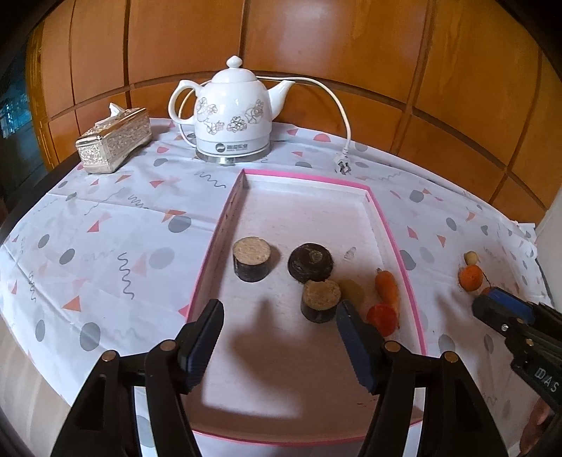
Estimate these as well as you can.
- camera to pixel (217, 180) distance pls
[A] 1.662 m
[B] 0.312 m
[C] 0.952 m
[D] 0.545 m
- [B]
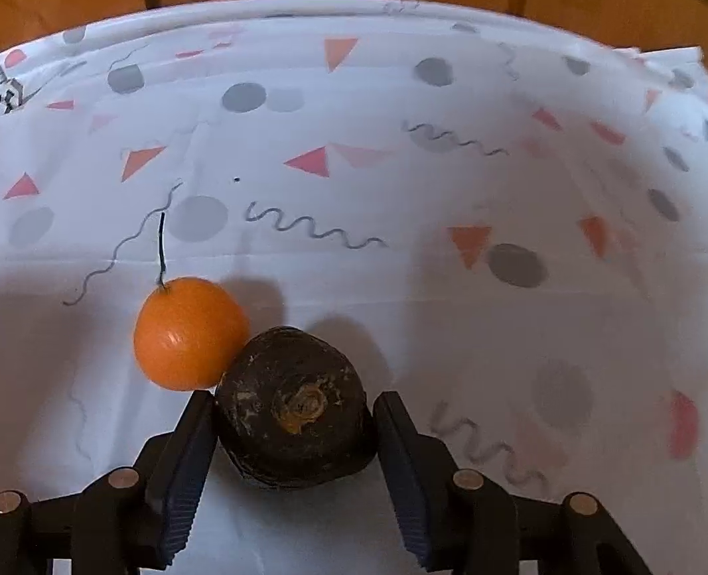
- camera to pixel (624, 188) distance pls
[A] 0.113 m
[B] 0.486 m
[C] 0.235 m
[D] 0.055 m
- [C]
